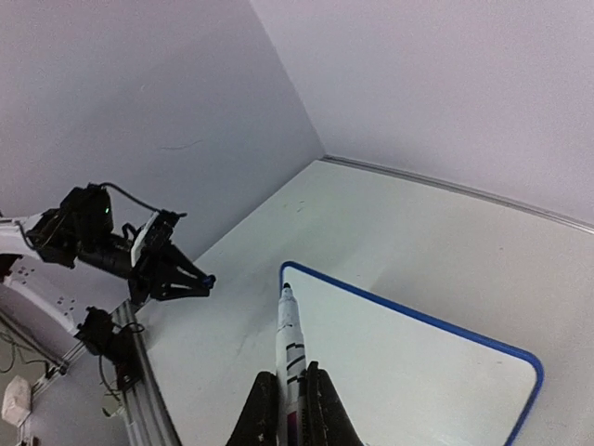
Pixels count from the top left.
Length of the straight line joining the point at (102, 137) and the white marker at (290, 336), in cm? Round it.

approx. 74 centimeters

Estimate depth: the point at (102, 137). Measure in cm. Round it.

approx. 65 centimeters

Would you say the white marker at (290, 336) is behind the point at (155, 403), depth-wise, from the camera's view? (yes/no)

no

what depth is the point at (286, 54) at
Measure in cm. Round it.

approx. 79 centimeters

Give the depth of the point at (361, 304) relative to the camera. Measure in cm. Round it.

approx. 28 centimeters

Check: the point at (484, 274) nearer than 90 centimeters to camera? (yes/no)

yes

